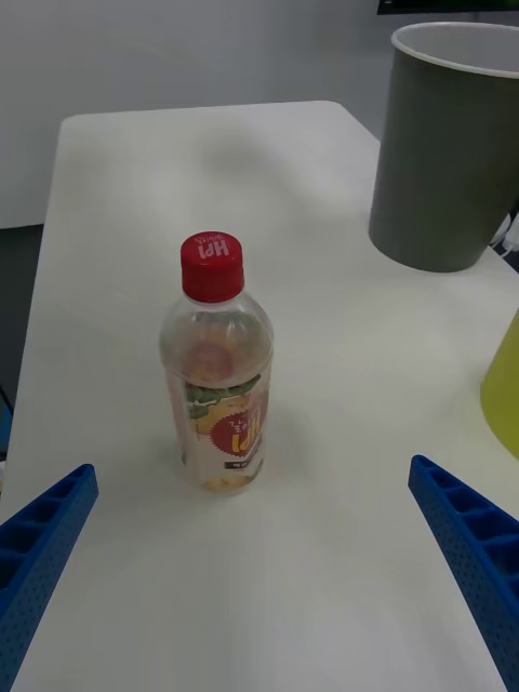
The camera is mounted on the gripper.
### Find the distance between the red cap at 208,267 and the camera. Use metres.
0.20 m

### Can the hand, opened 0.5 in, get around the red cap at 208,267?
no

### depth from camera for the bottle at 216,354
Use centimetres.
22 cm

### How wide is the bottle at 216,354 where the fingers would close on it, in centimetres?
6 cm

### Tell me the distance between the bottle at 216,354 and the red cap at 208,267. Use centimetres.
5 cm

